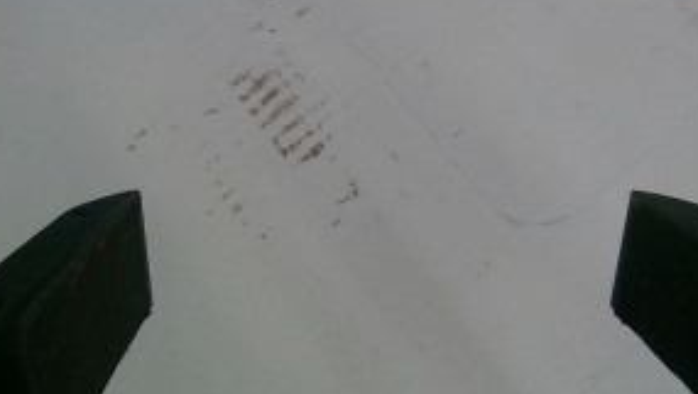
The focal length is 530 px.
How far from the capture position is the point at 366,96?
1.061 feet

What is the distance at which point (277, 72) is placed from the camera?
0.328 m

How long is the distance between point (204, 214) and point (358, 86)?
4.72 inches

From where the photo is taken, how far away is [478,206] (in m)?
0.306

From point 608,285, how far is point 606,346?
32 millimetres

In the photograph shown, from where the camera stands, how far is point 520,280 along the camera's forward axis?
296 mm

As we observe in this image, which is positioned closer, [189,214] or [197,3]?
[189,214]

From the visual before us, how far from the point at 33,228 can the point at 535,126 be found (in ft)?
0.990

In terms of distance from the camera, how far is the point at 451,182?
310 millimetres

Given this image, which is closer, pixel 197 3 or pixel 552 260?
pixel 552 260

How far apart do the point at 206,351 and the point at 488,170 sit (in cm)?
18.8

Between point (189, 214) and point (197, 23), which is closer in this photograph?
point (189, 214)

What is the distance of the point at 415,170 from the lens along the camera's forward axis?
312mm

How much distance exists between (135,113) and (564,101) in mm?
261

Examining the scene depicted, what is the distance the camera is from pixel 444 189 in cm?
30.9

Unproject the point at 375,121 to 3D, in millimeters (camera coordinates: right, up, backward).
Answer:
(16, 46, -319)

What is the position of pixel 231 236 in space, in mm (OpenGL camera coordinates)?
(-67, -22, -303)

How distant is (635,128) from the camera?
1.043 ft

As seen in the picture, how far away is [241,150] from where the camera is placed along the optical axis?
315 millimetres

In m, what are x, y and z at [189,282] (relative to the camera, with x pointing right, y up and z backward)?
(-0.089, -0.048, -0.297)

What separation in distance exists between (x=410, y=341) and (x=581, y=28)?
22.0 centimetres
